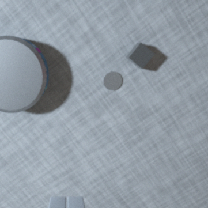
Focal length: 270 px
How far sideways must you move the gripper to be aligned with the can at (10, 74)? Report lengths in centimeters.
left by 6.2

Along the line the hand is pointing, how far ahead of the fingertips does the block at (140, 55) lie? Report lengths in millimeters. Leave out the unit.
176

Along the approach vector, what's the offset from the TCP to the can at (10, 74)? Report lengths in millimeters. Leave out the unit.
166

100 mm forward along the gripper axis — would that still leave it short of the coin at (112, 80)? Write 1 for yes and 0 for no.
1

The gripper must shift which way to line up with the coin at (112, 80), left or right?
right

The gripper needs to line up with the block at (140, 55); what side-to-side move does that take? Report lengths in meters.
right by 0.083

